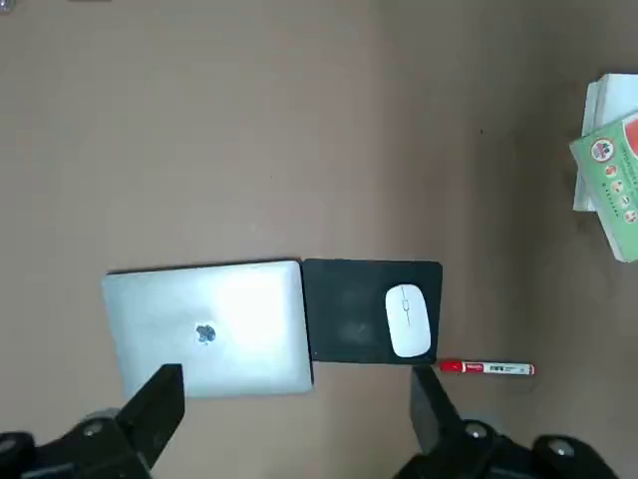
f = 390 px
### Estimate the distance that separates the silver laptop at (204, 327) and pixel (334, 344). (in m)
0.202m

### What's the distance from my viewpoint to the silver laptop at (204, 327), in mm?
595mm

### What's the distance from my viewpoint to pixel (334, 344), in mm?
598mm

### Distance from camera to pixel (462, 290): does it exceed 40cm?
Yep

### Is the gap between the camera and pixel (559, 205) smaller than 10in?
Nope

